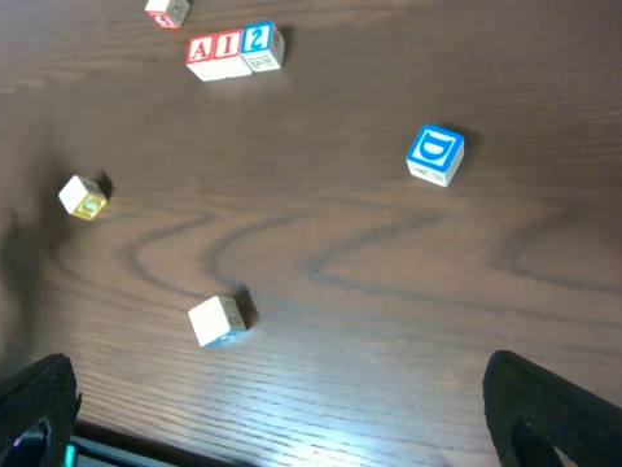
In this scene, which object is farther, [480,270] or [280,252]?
[280,252]

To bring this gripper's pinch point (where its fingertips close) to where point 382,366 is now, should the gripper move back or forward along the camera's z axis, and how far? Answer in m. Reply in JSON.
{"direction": "forward", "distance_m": 0.209}

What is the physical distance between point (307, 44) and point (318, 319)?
0.249 meters

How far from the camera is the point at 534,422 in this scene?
7.9 cm

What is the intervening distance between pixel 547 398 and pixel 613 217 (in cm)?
25.4

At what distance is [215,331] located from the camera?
1.045ft

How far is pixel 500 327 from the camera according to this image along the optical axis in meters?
0.286

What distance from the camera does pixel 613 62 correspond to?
0.301 m

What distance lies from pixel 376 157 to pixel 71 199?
0.302m

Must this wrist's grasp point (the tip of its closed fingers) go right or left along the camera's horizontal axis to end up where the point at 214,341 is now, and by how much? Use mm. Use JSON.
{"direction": "left", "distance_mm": 68}

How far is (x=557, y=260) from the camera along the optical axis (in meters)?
0.284

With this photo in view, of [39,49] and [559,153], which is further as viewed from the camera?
[39,49]

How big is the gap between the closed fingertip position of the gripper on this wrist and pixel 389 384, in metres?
0.226

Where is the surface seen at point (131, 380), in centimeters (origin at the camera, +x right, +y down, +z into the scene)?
(-16.4, 13.4, 36.9)

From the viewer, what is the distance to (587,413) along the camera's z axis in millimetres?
69

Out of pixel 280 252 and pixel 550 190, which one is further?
pixel 280 252

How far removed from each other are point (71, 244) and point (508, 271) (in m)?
0.415

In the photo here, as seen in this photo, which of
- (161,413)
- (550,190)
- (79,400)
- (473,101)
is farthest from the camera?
(79,400)

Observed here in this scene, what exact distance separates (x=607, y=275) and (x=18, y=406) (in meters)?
0.310

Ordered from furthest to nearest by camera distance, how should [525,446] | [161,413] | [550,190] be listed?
[161,413], [550,190], [525,446]

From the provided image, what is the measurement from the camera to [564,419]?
72mm

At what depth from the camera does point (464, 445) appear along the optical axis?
277 millimetres

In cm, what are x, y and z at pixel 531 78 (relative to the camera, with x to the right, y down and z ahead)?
(15.8, -11.2, 31.6)

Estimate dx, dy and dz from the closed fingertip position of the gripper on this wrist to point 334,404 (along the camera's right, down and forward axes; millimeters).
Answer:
(26, 89, 214)

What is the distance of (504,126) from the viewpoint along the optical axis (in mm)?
314

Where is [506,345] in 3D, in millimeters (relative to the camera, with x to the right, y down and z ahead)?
(125, 72, 283)
